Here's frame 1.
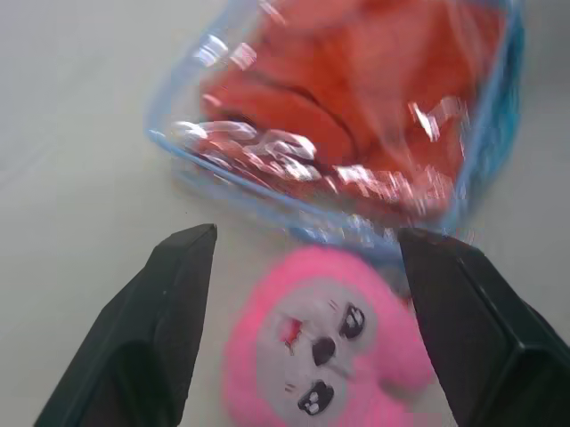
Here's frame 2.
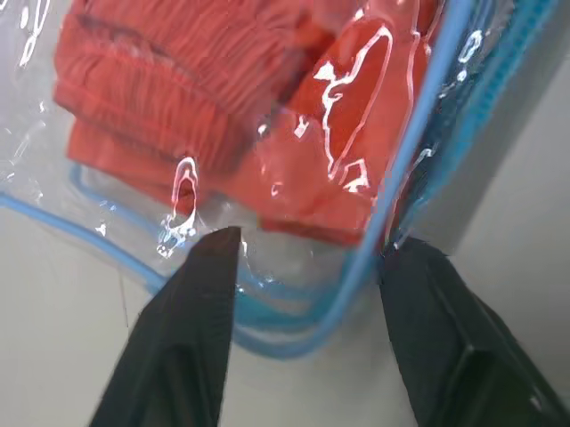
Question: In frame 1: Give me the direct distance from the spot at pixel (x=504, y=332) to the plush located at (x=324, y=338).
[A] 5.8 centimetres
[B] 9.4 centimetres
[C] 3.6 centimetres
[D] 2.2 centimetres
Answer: [B] 9.4 centimetres

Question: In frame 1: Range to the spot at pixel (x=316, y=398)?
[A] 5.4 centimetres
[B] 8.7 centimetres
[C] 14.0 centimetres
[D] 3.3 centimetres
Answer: [C] 14.0 centimetres

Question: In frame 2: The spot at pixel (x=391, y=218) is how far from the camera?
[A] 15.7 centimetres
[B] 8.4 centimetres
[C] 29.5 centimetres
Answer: [B] 8.4 centimetres

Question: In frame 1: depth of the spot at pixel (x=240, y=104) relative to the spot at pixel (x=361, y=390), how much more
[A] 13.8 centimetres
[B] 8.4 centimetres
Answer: [B] 8.4 centimetres

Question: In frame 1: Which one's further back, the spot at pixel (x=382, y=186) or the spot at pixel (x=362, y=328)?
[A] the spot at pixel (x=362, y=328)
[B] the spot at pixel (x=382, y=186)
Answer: [B] the spot at pixel (x=382, y=186)

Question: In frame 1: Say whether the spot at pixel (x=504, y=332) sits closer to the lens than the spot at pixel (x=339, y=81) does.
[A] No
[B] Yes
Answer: [B] Yes

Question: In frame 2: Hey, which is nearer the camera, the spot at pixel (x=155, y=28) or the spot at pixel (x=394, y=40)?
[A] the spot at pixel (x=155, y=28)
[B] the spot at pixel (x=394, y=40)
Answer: [B] the spot at pixel (x=394, y=40)

